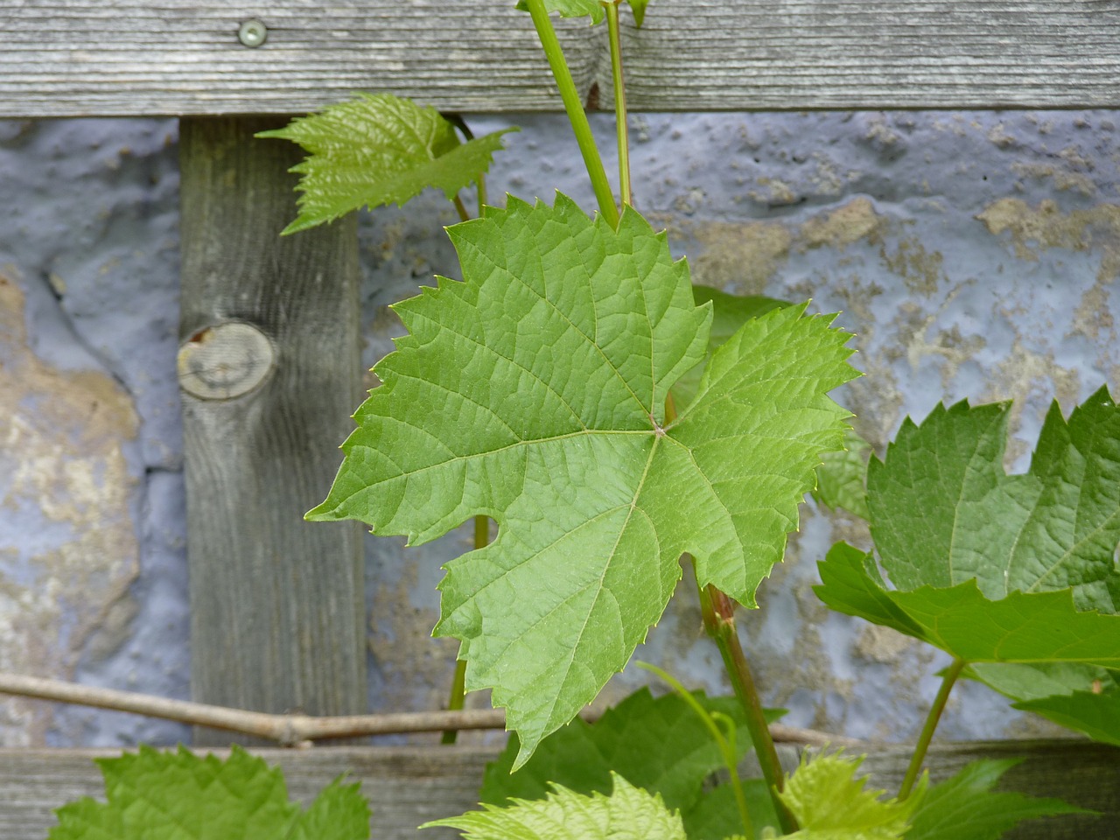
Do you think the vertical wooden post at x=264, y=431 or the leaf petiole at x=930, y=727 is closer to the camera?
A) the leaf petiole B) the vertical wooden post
A) the leaf petiole
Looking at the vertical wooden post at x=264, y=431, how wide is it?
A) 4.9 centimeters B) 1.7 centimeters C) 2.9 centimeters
A) 4.9 centimeters
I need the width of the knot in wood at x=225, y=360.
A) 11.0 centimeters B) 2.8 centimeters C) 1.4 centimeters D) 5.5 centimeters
B) 2.8 centimeters
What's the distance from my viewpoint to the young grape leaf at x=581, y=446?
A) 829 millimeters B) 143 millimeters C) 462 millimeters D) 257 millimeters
D) 257 millimeters
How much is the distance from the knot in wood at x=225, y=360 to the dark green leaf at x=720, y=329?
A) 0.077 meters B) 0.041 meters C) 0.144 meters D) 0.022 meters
C) 0.144 meters
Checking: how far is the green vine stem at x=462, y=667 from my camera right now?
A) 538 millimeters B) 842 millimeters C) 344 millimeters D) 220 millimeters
C) 344 millimeters
